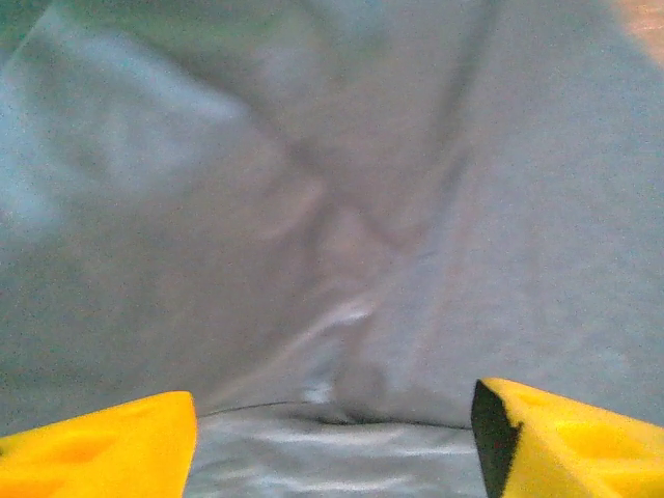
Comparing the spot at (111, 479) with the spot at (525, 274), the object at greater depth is the spot at (525, 274).
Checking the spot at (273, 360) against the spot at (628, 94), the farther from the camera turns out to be the spot at (628, 94).
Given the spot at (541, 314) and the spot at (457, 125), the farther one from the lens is the spot at (541, 314).
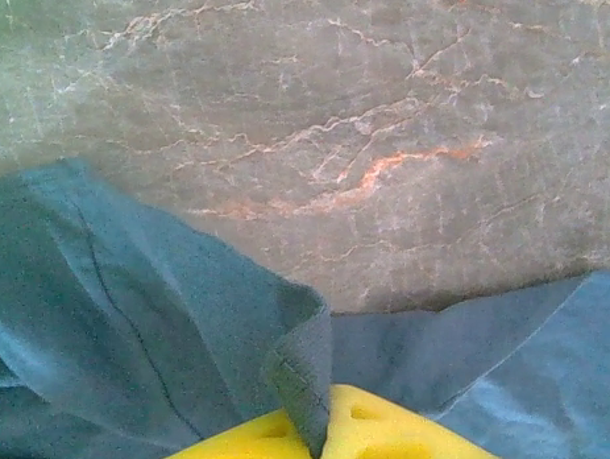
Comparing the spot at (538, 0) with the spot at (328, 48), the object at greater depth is the spot at (538, 0).
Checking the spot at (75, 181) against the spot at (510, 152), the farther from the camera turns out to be the spot at (510, 152).
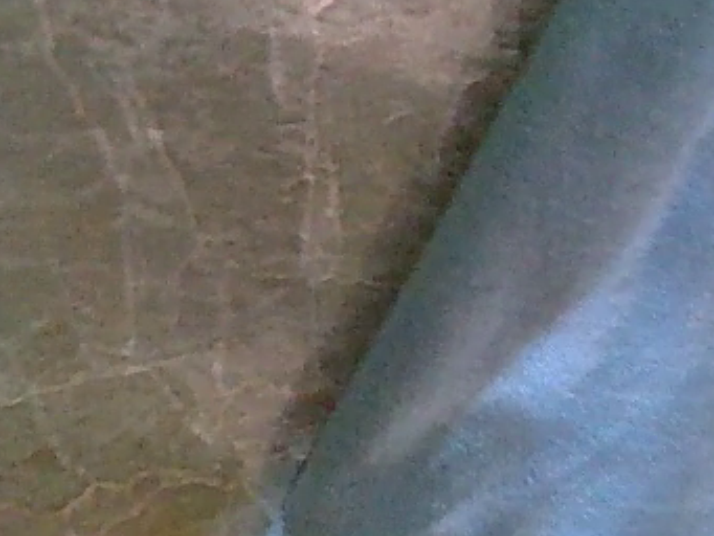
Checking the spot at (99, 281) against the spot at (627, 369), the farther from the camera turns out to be the spot at (627, 369).
